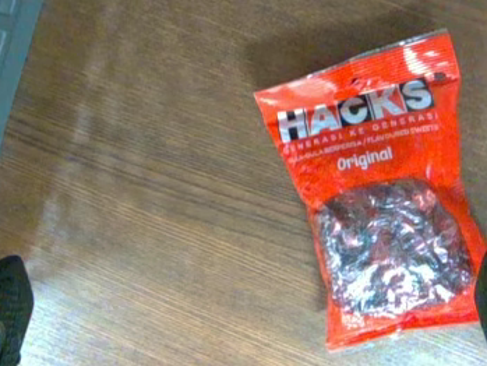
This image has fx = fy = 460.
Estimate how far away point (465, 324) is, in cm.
28.0
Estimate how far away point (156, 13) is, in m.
0.30
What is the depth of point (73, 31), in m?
0.30
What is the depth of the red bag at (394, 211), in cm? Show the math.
Physical size ≈ 15.8 cm
Edges: (350, 59), (427, 326)
Apparent size = √((427 − 350)² + (326 − 59)²) = 278 px
Distance from the camera = focal length × physical size ÷ apparent size = 460 × 15.8 ÷ 278 = 26.1 cm
